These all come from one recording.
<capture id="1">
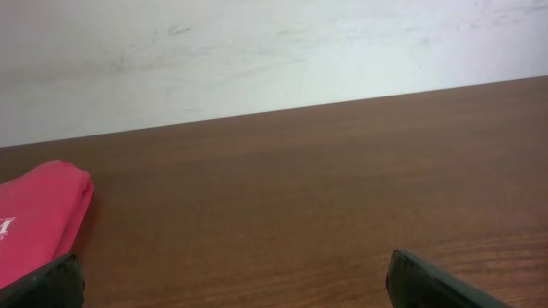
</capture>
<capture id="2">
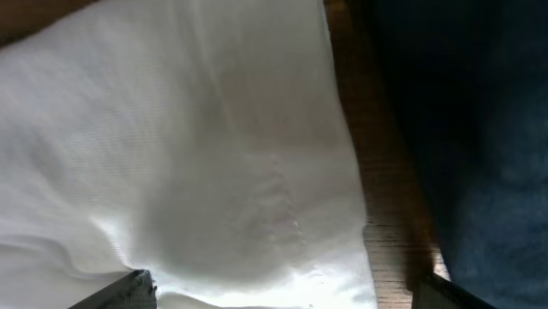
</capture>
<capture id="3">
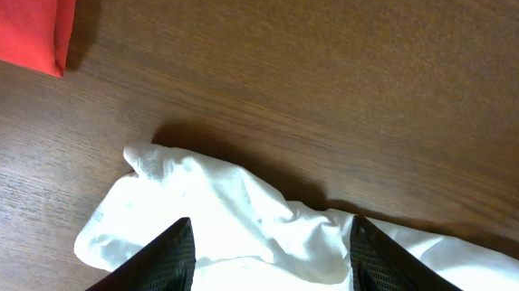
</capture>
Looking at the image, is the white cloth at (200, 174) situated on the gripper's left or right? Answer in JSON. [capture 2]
{"result": "left"}
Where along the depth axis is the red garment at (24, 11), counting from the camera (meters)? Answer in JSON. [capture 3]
{"result_m": 0.198}
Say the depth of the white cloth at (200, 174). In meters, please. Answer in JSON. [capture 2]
{"result_m": 0.088}
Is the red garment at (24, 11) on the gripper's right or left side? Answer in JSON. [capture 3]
{"result": "left"}
